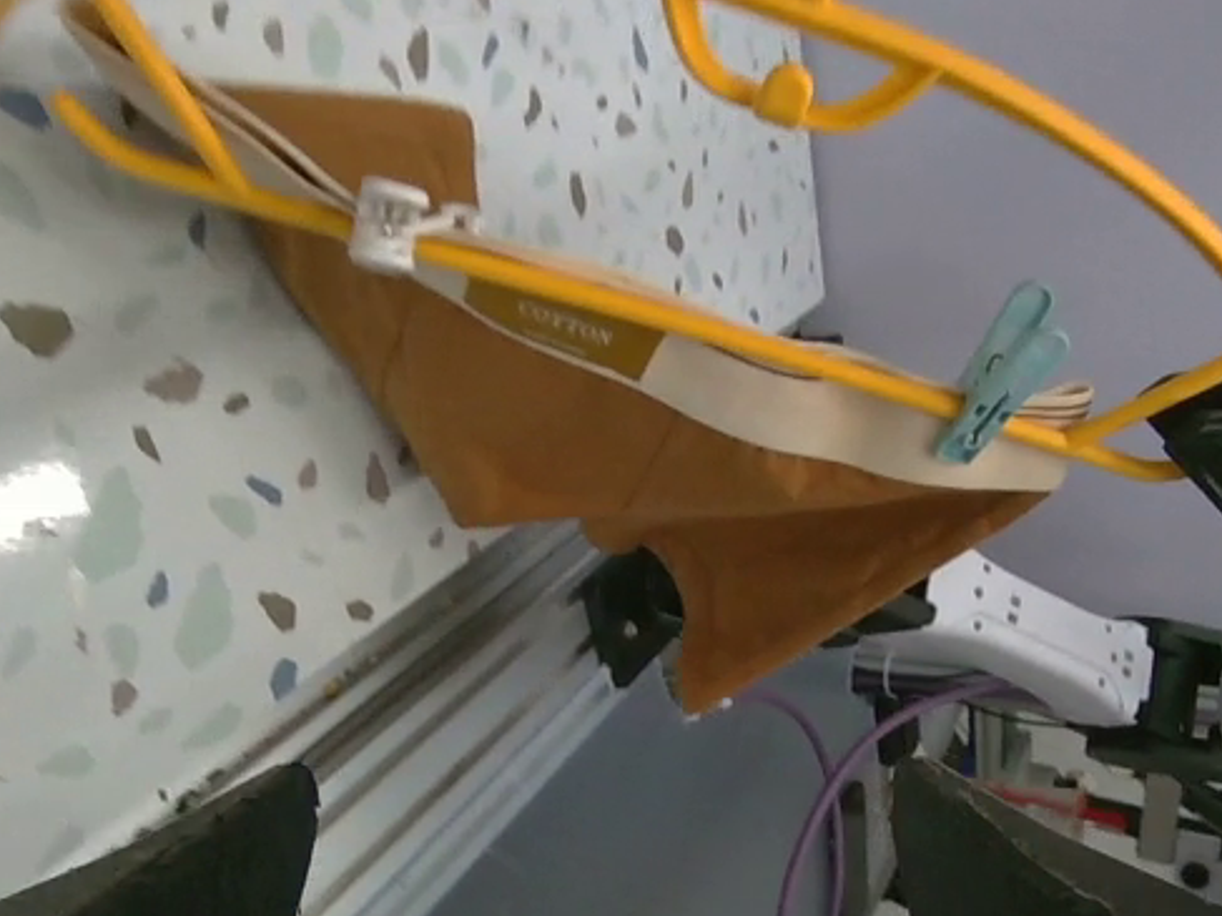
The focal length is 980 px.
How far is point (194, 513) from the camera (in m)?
0.32
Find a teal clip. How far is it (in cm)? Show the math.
Position in the image: (1025, 347)
Endpoints: (952, 460), (1052, 303)
Span in pixels = √((1052 − 952)² + (460 − 303)²) = 186 px
Real span ≈ 5.4 cm
Depth = focal length × real span / span in pixels = 980 × 5.4 / 186 = 28.5 cm
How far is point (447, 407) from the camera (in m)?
0.35
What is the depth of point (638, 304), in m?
0.26
